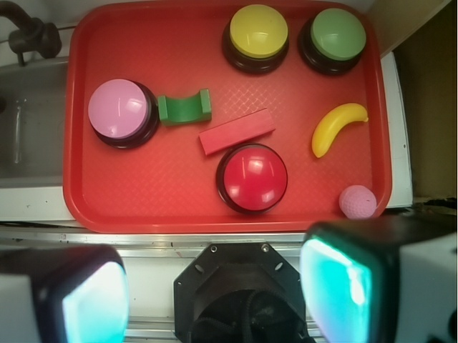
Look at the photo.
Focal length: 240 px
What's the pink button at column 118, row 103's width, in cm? 7.5 centimetres
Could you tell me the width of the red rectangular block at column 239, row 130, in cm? 3.0 centimetres
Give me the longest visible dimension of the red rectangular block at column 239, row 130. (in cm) 9.4 centimetres
